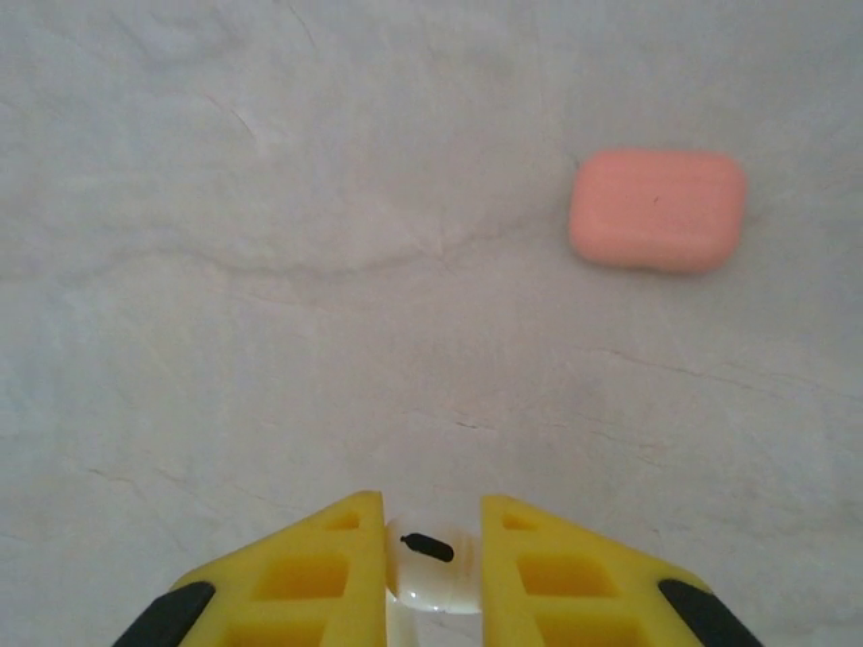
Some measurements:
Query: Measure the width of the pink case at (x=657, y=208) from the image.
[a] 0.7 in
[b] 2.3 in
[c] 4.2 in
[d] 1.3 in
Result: b
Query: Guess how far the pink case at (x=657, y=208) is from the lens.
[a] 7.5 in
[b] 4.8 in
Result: a
